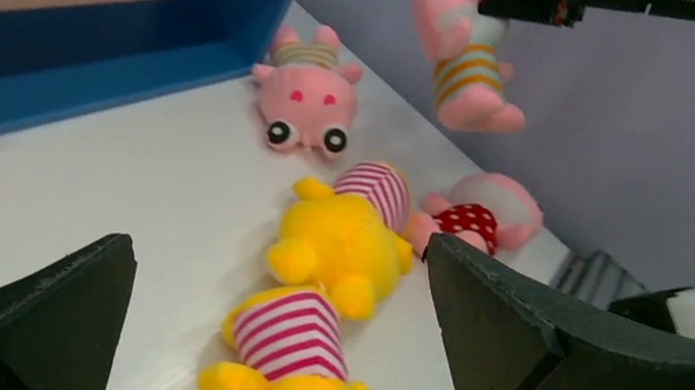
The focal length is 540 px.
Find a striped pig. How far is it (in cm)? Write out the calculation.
Location: (463, 39)
Edges: (426, 54), (502, 41)
Size in the image = √((502 - 426)² + (54 - 41)²) = 77 px
Real size ≈ 8.1 cm
Depth = focal length × real size / size in the image = 540 × 8.1 / 77 = 56.8 cm
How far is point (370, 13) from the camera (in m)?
0.897
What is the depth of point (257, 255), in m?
0.506
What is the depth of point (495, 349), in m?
0.098
